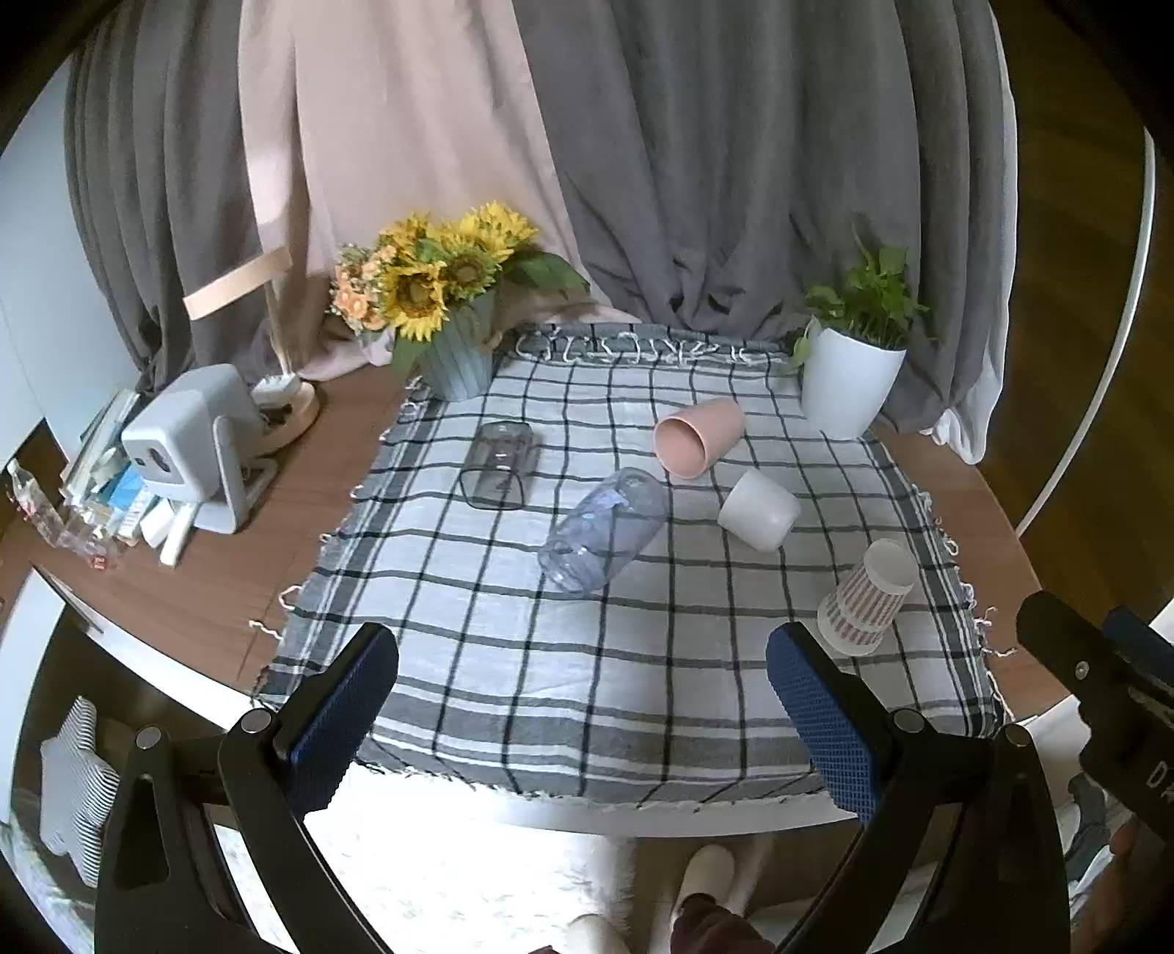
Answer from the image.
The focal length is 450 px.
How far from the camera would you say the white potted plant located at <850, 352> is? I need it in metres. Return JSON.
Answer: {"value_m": 0.459}
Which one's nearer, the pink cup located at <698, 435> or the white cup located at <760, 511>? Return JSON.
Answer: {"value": "white cup"}
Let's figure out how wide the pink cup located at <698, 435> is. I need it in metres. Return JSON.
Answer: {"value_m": 0.066}
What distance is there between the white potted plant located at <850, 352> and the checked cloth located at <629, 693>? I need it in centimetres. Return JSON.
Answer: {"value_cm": 45.8}
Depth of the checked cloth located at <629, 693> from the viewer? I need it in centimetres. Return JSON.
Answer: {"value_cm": 33.1}
